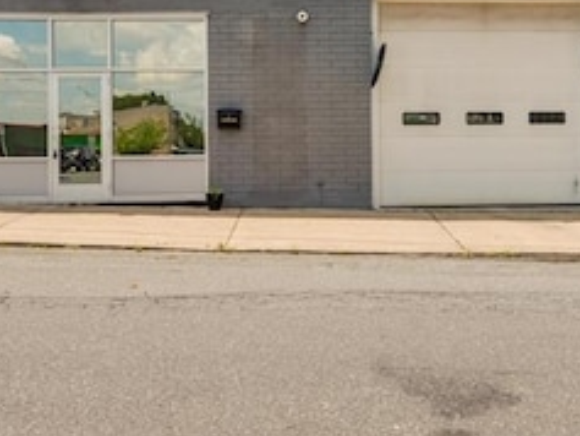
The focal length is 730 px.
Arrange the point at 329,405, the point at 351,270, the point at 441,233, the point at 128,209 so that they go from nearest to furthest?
the point at 329,405
the point at 351,270
the point at 441,233
the point at 128,209

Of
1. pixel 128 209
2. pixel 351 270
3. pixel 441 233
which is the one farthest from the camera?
pixel 128 209

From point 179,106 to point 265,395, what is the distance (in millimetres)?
8405

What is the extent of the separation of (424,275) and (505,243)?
2201mm

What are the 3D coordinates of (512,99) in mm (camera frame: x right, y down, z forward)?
(3762, -2010, 11898)

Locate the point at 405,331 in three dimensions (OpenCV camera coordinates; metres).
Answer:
(0.86, 0.82, 5.42)

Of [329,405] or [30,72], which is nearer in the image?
[329,405]

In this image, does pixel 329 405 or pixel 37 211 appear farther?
pixel 37 211

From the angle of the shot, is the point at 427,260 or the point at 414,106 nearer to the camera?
the point at 427,260

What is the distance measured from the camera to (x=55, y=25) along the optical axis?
11.9m

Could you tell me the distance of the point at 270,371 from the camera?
15.0 ft

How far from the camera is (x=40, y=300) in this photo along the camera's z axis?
6300 millimetres

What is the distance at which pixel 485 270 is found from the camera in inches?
305

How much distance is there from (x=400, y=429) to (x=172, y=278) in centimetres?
389

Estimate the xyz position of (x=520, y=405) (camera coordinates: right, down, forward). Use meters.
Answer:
(1.27, 1.01, 4.04)

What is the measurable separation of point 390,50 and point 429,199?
258cm

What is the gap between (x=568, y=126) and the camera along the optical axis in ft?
39.1

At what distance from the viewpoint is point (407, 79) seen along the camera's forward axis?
467 inches

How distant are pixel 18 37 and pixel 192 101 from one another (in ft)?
9.89

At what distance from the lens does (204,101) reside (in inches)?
468

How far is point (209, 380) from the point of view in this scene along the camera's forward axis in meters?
4.41

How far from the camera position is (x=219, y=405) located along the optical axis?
406 cm

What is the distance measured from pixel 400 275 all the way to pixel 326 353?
273 cm
